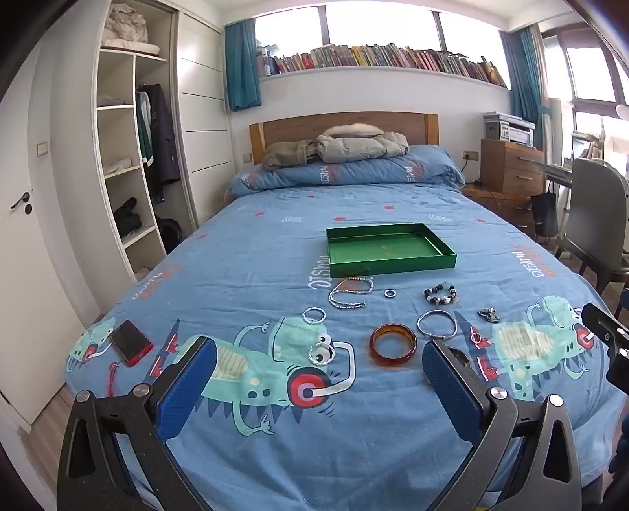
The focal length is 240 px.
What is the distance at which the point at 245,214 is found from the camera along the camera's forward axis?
108.0 cm

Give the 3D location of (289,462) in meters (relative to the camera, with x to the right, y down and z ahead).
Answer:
(-0.035, 0.230, 0.216)

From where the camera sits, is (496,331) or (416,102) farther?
(416,102)

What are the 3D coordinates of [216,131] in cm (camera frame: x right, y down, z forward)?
(-84.5, -111.0, 162.4)

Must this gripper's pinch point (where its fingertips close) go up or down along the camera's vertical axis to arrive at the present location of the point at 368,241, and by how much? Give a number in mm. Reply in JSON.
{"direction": "up", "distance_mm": 108}

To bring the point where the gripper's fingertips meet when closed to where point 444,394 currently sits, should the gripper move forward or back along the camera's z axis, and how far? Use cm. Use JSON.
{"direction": "back", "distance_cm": 4.9}

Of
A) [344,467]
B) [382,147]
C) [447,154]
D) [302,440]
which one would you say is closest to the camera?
[344,467]

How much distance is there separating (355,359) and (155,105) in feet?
5.65

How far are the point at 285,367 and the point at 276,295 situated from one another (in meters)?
0.18

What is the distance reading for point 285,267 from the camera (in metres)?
0.59

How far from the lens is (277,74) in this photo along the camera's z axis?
1.56 m

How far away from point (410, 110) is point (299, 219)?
1548 mm

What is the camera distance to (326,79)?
155.0cm

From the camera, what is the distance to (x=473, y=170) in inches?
68.55

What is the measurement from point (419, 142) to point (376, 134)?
454mm

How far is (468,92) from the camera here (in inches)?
54.66

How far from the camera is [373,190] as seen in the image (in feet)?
4.16

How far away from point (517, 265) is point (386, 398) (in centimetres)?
52.4

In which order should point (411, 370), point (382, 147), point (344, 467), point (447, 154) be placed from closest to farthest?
point (344, 467) → point (411, 370) → point (382, 147) → point (447, 154)

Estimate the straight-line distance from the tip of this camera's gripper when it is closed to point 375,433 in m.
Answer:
0.21

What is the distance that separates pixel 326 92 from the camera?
5.284 feet

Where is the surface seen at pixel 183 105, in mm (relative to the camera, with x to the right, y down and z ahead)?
(-913, -1086, 1163)

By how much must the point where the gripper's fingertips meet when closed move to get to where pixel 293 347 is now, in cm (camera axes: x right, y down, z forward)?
(-4.2, 9.5, 24.3)

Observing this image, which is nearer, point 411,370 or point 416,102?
point 411,370

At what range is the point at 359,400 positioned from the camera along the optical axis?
0.924 feet

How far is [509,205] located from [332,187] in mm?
1452

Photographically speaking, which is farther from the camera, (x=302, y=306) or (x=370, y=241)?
(x=370, y=241)
